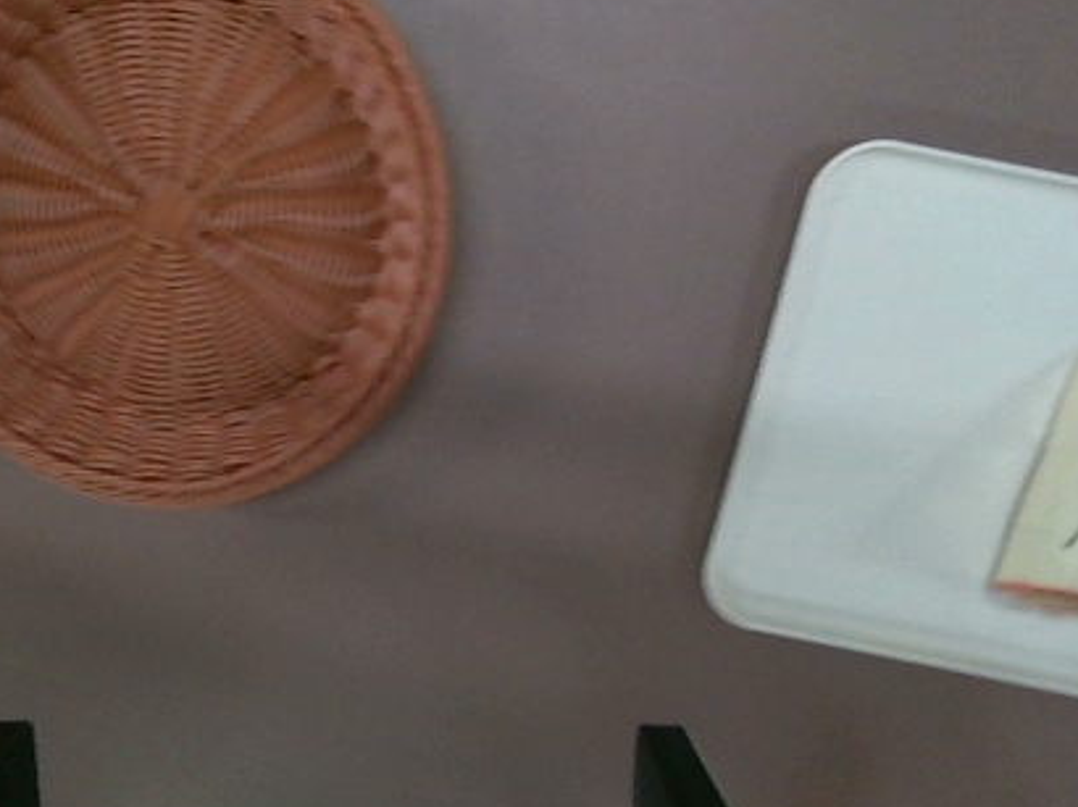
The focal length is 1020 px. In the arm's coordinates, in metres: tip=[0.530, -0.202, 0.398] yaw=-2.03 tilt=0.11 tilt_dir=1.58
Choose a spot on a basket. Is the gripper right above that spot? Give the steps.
Basket: at (156, 190)
Where the gripper would land: (463, 353)
Offset right in the picture ≈ -0.155 m
Offset up in the picture ≈ 0.088 m
Picture right, in the arm's axes = (cos(yaw), sin(yaw)) = (cos(-2.03), sin(-2.03)) = (-0.443, -0.896)
Picture up, in the arm's axes = (-sin(yaw), cos(yaw)) = (0.896, -0.443)
Move = offset right × picture right + offset up × picture up = -0.155 × (-0.443, -0.896) + 0.088 × (0.896, -0.443) = (0.148, 0.100) m
Goal = tip + move = (0.530, -0.202) + (0.148, 0.100) = (0.678, -0.102) m
Distance to move = √(0.148² + 0.100²) = 0.179 m
Lined up (within 0.02 m)? 0.179 ≥ 0.02, so no
